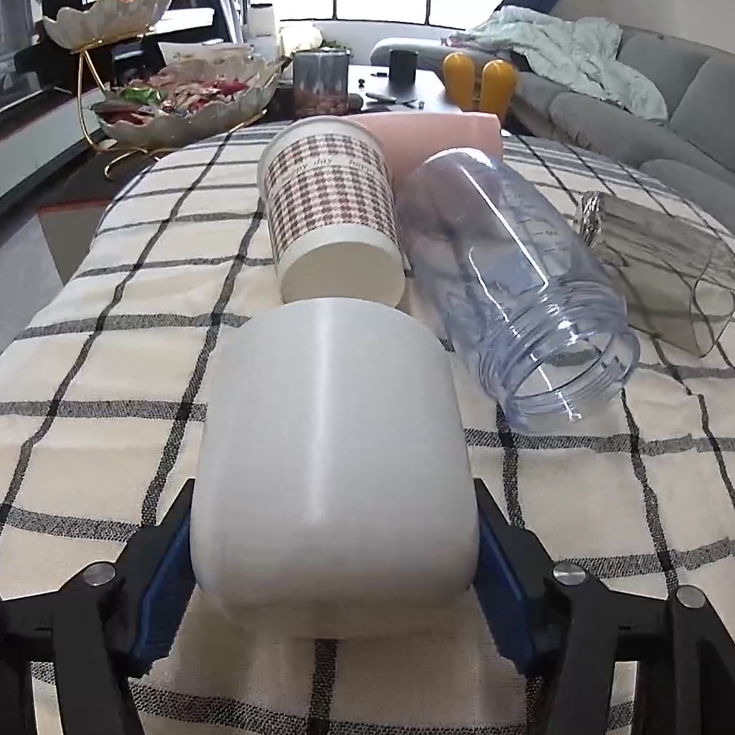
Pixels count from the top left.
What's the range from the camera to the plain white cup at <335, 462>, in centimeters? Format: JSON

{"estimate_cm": 8.2}

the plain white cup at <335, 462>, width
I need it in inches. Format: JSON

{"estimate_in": 2.3}

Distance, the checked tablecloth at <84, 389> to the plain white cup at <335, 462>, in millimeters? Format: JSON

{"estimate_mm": 133}

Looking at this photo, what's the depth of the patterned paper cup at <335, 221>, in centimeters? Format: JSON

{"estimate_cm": 16.1}

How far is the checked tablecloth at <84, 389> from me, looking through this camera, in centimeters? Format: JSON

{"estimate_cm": 16.5}

